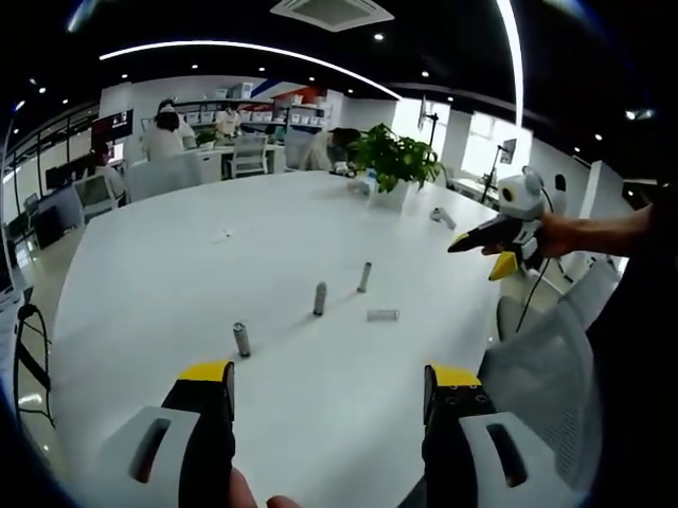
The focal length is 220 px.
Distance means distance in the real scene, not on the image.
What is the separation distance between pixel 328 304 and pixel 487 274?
48.1 cm

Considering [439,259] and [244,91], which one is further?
[244,91]

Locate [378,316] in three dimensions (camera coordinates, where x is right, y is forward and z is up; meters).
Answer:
(0.074, 0.353, -0.086)

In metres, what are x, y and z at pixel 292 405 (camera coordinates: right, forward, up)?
(-0.045, 0.214, -0.160)

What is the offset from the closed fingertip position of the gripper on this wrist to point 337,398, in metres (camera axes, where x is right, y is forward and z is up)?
(0.001, 0.114, -0.099)

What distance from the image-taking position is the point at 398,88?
4.695 meters

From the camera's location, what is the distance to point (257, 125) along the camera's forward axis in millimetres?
4650

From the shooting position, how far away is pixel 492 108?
132.24 inches

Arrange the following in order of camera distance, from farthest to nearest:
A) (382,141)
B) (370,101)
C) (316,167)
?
(370,101) → (316,167) → (382,141)

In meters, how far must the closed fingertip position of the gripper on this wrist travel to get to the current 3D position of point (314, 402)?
0.148

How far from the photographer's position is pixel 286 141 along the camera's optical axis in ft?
6.640

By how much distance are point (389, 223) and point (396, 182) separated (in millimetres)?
213

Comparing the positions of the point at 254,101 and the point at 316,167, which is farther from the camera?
the point at 254,101

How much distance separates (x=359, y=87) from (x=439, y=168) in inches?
265.14

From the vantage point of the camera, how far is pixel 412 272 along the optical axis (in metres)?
0.485

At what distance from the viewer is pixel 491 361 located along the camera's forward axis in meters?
0.277

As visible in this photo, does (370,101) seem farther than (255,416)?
Yes

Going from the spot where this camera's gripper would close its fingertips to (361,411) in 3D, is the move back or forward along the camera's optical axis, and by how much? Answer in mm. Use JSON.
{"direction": "forward", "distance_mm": 102}

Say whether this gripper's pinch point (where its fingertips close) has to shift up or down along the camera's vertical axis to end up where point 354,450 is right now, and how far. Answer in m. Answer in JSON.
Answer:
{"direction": "down", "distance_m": 0.137}

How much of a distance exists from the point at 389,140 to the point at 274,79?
611.3 cm

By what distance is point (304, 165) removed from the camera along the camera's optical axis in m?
1.754

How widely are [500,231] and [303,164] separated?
1.763 meters

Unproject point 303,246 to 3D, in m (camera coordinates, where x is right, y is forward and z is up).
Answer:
(-0.070, 0.520, 0.043)

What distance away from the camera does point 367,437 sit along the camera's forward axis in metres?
0.189

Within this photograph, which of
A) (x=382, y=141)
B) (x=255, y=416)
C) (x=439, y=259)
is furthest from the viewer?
(x=382, y=141)

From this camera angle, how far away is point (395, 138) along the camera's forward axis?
2.539 feet

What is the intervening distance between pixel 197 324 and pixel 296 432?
0.687ft
